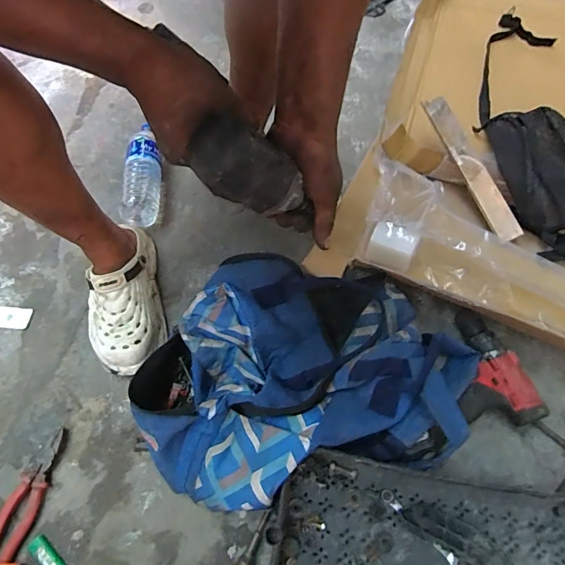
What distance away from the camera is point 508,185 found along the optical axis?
0.789 metres

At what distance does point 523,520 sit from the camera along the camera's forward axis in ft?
1.864

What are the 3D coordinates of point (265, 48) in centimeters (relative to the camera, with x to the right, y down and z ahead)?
(-2.4, -31.9, 55.8)

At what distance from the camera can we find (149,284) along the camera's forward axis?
2.444ft

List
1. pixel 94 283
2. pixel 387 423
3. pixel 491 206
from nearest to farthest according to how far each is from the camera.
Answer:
1. pixel 387 423
2. pixel 94 283
3. pixel 491 206

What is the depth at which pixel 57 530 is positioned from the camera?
61.2 centimetres

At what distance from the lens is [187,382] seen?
2.285ft

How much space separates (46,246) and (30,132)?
0.411 meters

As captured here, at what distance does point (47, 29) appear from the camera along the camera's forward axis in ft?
1.033

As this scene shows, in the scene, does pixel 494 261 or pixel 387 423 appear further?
pixel 494 261

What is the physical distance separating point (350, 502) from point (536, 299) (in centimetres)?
44.3

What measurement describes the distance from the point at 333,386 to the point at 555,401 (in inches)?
14.96

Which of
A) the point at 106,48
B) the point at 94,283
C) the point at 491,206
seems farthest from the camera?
the point at 491,206

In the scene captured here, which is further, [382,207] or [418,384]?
[382,207]

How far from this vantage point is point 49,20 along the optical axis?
313 mm

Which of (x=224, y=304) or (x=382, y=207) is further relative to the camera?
(x=382, y=207)

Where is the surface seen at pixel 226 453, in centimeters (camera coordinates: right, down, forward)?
(-7.6, 22.9, 55.4)

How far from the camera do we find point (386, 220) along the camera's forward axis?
0.770 meters

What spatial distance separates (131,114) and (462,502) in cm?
103.6

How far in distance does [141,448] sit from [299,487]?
0.850 feet

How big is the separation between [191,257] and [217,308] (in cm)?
23.1

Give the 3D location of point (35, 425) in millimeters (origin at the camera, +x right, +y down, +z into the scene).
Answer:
(-415, 239, 674)

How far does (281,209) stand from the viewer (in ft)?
1.337
